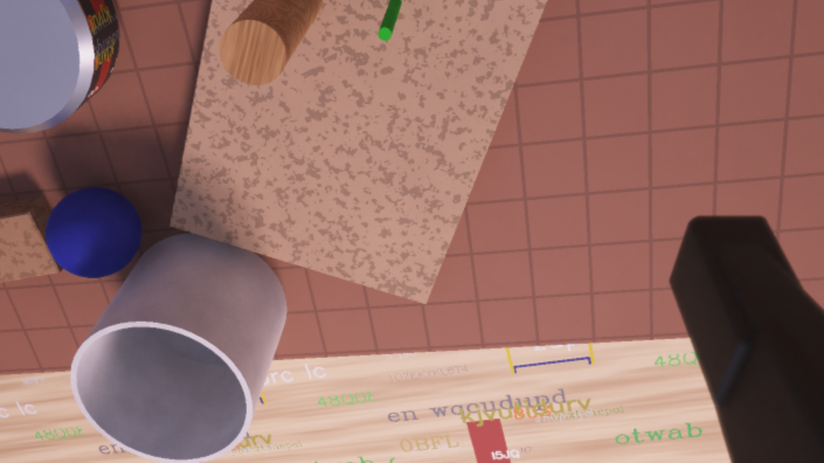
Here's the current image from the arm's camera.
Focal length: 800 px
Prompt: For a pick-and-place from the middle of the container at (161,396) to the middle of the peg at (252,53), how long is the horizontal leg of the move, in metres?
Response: 0.17

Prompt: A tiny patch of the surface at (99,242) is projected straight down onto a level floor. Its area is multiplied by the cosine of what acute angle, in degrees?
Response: 36

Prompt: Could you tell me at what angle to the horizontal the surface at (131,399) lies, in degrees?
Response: 90

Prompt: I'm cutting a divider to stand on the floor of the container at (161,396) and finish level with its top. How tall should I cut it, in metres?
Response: 0.07

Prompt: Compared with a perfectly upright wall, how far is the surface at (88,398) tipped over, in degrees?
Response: 1

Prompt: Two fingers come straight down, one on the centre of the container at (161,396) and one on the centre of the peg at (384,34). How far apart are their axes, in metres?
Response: 0.19

